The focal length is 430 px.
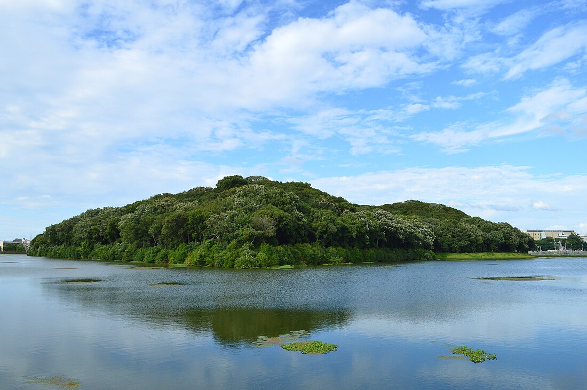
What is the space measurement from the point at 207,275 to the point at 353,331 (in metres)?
38.4

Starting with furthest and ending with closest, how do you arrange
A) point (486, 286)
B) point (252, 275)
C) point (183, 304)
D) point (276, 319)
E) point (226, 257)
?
point (226, 257) > point (252, 275) > point (486, 286) > point (183, 304) > point (276, 319)

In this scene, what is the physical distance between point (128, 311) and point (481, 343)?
2117 centimetres

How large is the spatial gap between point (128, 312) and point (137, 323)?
3.76 m

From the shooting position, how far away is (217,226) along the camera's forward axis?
7762 centimetres

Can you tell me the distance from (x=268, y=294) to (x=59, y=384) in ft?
76.3

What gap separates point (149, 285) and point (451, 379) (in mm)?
35518

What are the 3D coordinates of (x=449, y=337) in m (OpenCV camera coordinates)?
(7.66, 7.04, 21.16)

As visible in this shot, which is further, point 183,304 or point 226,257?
point 226,257

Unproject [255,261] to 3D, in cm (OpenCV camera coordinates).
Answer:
(-640, 1136, 7319)

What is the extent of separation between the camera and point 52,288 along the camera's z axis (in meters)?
41.3

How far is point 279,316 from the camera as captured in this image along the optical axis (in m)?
26.3

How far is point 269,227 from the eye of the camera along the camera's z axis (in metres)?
75.9

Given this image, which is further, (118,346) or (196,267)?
(196,267)

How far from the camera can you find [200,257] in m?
79.4

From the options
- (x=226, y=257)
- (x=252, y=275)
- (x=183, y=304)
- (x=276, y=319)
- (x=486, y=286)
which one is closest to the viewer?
(x=276, y=319)

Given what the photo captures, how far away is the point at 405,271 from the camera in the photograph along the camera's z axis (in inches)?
2657

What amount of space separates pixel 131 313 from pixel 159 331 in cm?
641

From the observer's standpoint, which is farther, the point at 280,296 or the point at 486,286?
the point at 486,286

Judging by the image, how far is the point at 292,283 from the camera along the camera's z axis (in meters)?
46.4

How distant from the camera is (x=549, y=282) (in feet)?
165

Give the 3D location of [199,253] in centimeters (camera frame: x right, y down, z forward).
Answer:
(-1743, 1076, 7956)

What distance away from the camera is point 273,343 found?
19.7 metres
